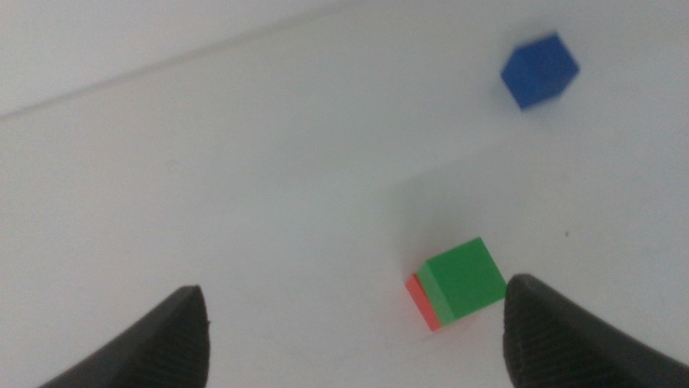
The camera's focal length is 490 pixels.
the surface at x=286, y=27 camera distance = 23 inches
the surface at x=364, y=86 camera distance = 23 inches
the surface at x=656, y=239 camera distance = 19 inches
